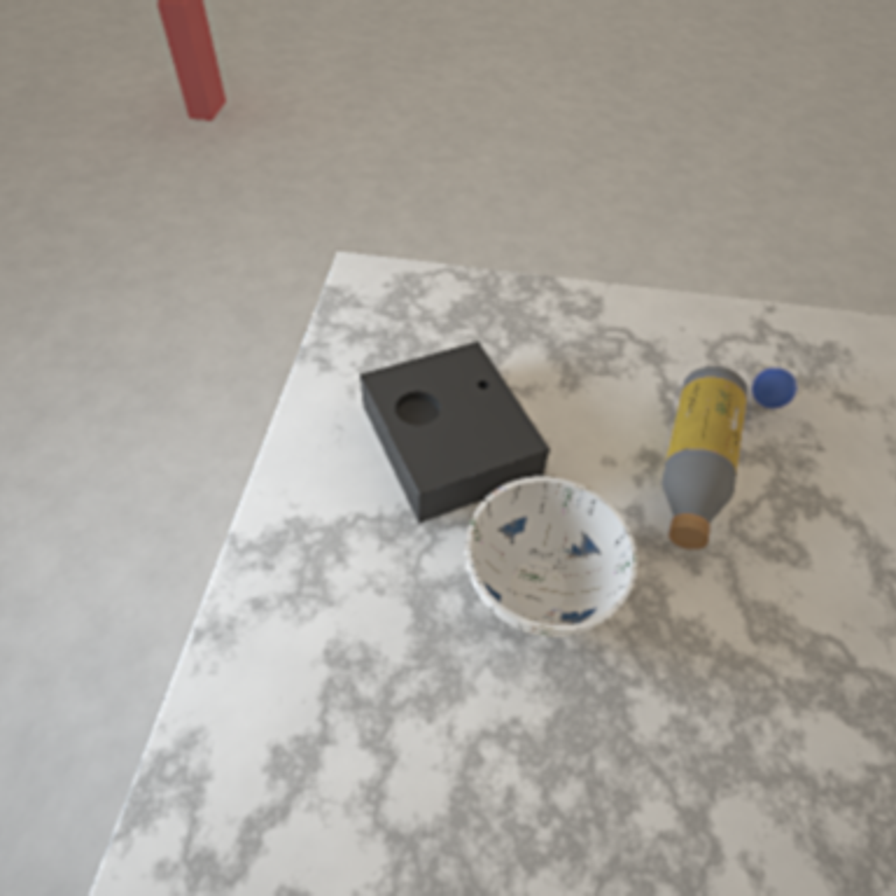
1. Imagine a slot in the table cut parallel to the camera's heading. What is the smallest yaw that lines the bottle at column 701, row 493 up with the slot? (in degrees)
19°
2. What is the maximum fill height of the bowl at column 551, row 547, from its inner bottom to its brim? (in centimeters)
6.1cm
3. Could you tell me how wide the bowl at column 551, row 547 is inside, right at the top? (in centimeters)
11.3cm
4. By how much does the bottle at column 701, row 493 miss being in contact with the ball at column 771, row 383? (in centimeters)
2.4cm
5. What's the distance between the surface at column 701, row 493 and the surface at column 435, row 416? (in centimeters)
22.6cm
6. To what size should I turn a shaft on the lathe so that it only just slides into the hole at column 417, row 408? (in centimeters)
3.9cm
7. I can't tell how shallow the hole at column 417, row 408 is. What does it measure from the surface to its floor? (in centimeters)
1.1cm
